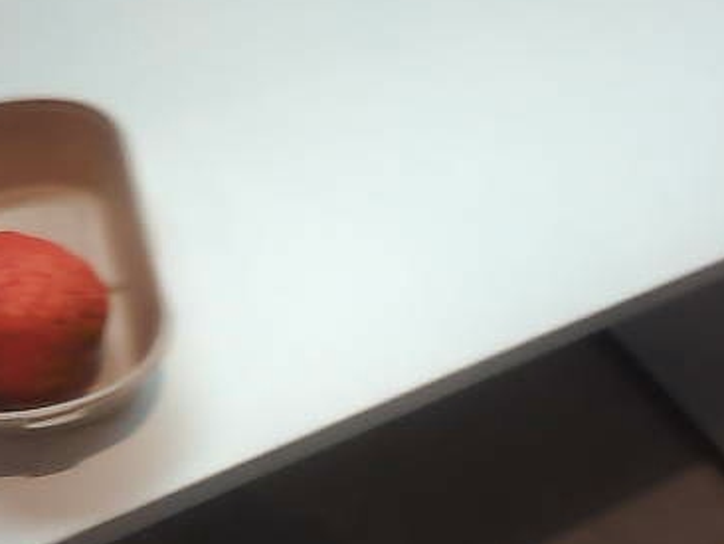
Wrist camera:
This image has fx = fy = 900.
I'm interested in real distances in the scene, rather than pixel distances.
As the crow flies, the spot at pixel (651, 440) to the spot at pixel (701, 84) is 787 mm.
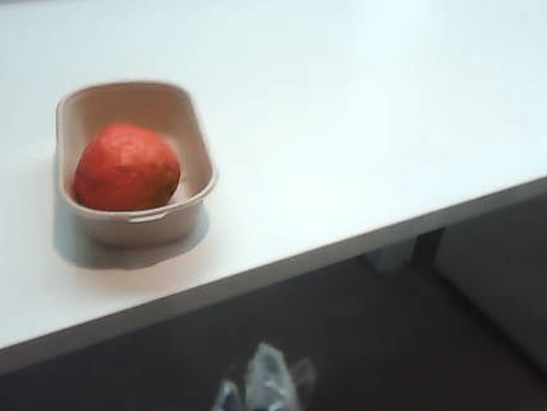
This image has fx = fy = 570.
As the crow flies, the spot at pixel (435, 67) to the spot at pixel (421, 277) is 851 mm.
